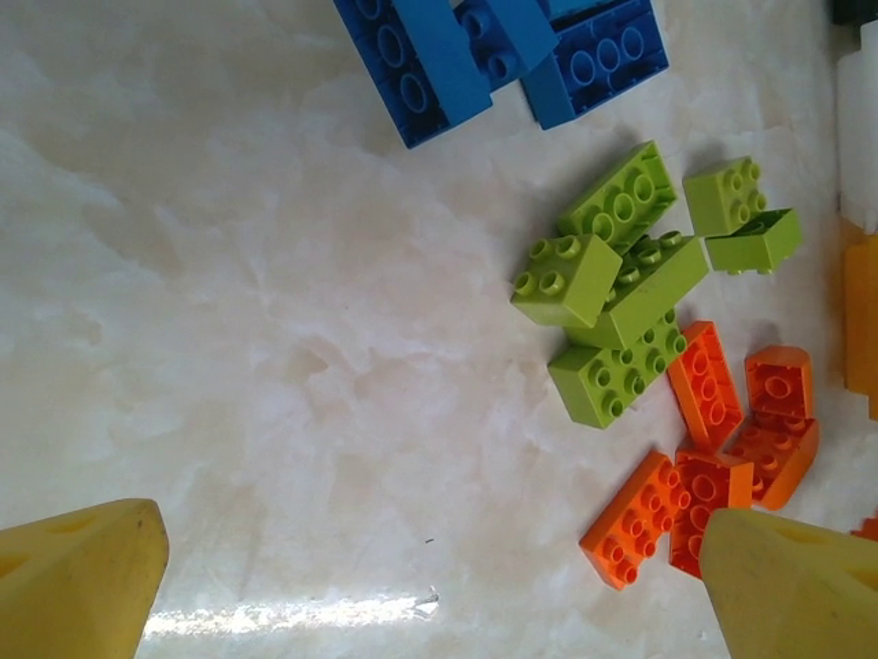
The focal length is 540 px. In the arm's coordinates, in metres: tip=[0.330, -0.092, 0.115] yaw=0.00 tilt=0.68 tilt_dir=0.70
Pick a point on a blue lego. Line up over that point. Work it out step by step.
Blue lego: pixel (413, 47)
Spot straight below the gripper: (273, 426)
Error right in the picture ≈ 0.038 m
Error up in the picture ≈ 0.124 m
Picture right, in the arm's axes = (cos(yaw), sin(yaw)) = (cos(0.00), sin(0.00)) = (1.000, 0.000)
Picture up, in the arm's axes = (-sin(yaw), cos(yaw)) = (0.000, 1.000)
Move = error right × picture right + error up × picture up = 0.038 × (1.000, 0.000) + 0.124 × (0.000, 1.000) = (0.038, 0.124) m
Goal = tip + move = (0.330, -0.092) + (0.038, 0.124) = (0.368, 0.032) m
Length of the move = √(0.038² + 0.124²) = 0.130 m
Lined up already (within 0.02 m)? 0.130 ≥ 0.02, so no
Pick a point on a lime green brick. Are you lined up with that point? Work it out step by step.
Lime green brick: pixel (626, 202)
Spot straight below the gripper: (273, 426)
Error right in the picture ≈ 0.153 m
Error up in the picture ≈ 0.089 m
Picture right, in the arm's axes = (cos(yaw), sin(yaw)) = (cos(0.00), sin(0.00)) = (1.000, 0.000)
Picture up, in the arm's axes = (-sin(yaw), cos(yaw)) = (0.000, 1.000)
Move = error right × picture right + error up × picture up = 0.153 × (1.000, 0.000) + 0.089 × (0.000, 1.000) = (0.153, 0.089) m
Goal = tip + move = (0.330, -0.092) + (0.153, 0.089) = (0.483, -0.003) m
Length of the move = √(0.153² + 0.089²) = 0.177 m
Lined up (within 0.02 m)? 0.177 ≥ 0.02, so no
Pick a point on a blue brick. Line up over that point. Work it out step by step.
Blue brick: pixel (511, 33)
Spot straight below the gripper: (273, 426)
Error right in the picture ≈ 0.070 m
Error up in the picture ≈ 0.133 m
Picture right, in the arm's axes = (cos(yaw), sin(yaw)) = (cos(0.00), sin(0.00)) = (1.000, 0.000)
Picture up, in the arm's axes = (-sin(yaw), cos(yaw)) = (0.000, 1.000)
Move = error right × picture right + error up × picture up = 0.070 × (1.000, 0.000) + 0.133 × (0.000, 1.000) = (0.070, 0.133) m
Goal = tip + move = (0.330, -0.092) + (0.070, 0.133) = (0.400, 0.041) m
Length of the move = √(0.070² + 0.133²) = 0.150 m
Lined up already (within 0.02 m)? 0.150 ≥ 0.02, so no
